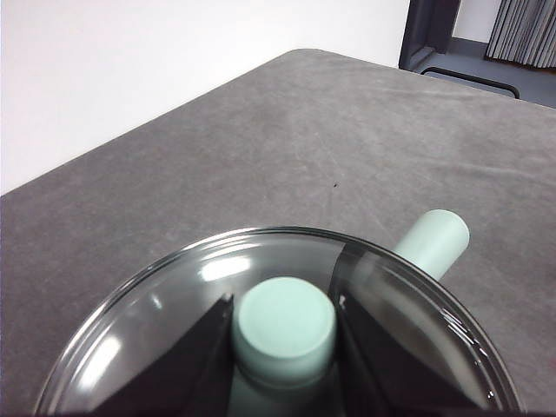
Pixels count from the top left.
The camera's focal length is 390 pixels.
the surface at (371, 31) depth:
106.3 centimetres
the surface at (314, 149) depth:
51.4 centimetres
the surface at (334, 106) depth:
60.7 centimetres
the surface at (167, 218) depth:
41.0 centimetres
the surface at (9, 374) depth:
28.2 centimetres
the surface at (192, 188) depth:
44.8 centimetres
